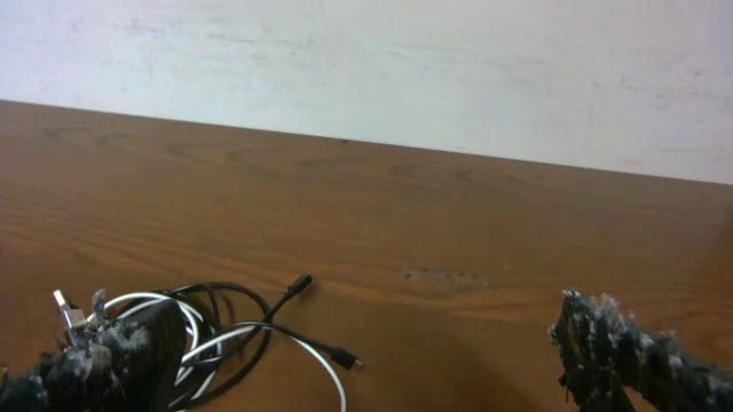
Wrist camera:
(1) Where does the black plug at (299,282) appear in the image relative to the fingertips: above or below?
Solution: In the image, the black plug at (299,282) is above the fingertips.
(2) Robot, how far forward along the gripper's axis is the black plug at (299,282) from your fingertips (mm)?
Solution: 178 mm ahead.
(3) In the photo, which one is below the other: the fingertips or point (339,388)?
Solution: In the photo, point (339,388) is below the fingertips.
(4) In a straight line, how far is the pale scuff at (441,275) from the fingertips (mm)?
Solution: It measures 272 mm.
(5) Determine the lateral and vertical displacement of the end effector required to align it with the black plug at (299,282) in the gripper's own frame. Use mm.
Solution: It's 53 mm left and 113 mm down in the gripper's frame.
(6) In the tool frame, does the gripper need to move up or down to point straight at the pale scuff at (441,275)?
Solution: It's down.
